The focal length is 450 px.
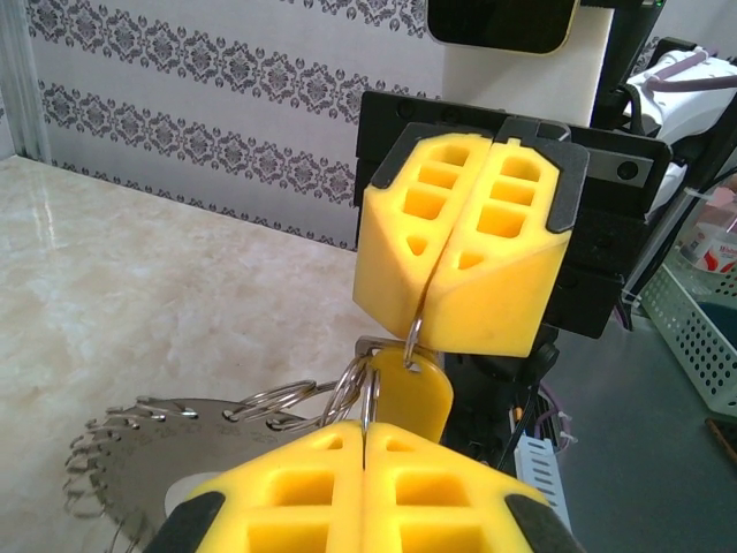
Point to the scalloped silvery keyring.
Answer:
[136, 447]

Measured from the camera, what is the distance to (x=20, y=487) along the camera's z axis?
329 millimetres

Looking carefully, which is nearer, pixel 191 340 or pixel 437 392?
pixel 437 392

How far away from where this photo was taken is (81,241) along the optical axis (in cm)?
57.8

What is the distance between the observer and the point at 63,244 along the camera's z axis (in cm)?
56.6

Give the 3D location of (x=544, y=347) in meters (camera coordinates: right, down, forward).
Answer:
(0.166, 0.061, 0.410)

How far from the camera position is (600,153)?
0.472ft

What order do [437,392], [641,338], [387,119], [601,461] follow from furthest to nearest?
[641,338]
[601,461]
[387,119]
[437,392]

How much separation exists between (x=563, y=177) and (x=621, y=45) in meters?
0.126

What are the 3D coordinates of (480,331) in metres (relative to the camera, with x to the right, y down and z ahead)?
(0.027, 0.011, 0.101)

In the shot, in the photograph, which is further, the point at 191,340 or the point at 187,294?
the point at 187,294

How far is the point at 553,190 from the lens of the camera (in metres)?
0.112

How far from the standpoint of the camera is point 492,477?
2.71 inches

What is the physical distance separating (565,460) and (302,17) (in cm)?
63.0

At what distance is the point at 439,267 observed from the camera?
9.5 centimetres

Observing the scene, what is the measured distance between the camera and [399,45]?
1.984 ft

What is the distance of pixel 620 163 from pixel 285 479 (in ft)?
0.449

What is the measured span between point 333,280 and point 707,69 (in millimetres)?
450
